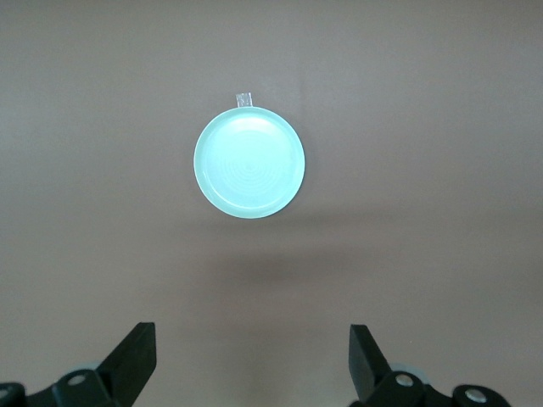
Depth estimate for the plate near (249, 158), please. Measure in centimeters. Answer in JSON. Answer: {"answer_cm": 55.9}
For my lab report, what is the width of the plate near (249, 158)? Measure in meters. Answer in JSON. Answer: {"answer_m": 0.186}
